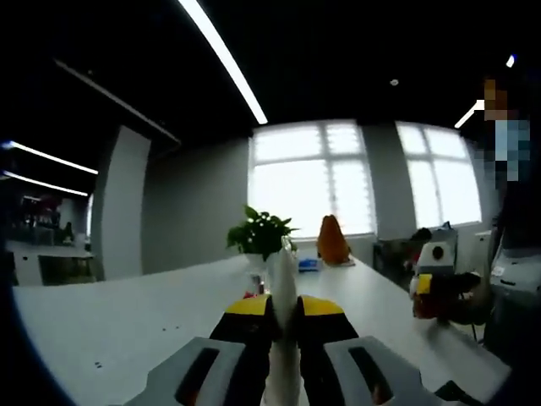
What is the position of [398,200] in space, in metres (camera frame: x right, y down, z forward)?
(1.678, -0.194, 2.108)

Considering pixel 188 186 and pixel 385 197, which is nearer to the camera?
pixel 385 197

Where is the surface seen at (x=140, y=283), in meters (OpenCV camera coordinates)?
(-0.621, 0.310, 0.582)

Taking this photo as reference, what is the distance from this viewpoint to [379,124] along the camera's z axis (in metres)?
2.293

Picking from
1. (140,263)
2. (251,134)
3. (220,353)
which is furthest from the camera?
(251,134)

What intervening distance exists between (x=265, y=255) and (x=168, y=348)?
637mm

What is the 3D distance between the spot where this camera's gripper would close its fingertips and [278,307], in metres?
0.024

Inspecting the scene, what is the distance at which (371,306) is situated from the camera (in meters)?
0.401

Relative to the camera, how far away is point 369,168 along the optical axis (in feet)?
7.410

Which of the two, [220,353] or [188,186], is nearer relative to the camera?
[220,353]

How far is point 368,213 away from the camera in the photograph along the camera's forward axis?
2217mm

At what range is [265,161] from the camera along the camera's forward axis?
262.2cm

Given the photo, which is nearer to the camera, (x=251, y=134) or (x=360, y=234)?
(x=360, y=234)

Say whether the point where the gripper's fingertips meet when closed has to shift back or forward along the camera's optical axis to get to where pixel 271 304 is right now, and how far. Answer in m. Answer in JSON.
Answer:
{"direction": "back", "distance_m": 0.020}

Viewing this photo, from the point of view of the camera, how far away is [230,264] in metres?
1.339

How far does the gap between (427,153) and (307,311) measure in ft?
10.752

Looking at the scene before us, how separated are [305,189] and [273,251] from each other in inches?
67.41

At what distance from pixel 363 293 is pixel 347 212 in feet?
6.223

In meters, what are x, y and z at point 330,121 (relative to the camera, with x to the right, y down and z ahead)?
(0.828, -1.487, 2.498)

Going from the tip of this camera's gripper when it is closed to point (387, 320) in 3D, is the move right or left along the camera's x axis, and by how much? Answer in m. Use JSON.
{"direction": "right", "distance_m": 0.250}

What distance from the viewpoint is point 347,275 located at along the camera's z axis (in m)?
0.801

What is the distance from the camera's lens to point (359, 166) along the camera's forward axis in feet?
7.615

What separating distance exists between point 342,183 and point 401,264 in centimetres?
133.7

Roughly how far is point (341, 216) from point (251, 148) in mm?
1706

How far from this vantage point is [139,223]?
2135mm

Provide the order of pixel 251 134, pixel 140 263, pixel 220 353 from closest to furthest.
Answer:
pixel 220 353
pixel 140 263
pixel 251 134

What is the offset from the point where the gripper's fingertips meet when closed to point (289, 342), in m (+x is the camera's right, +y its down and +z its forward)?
(0.009, 0.029, -0.033)
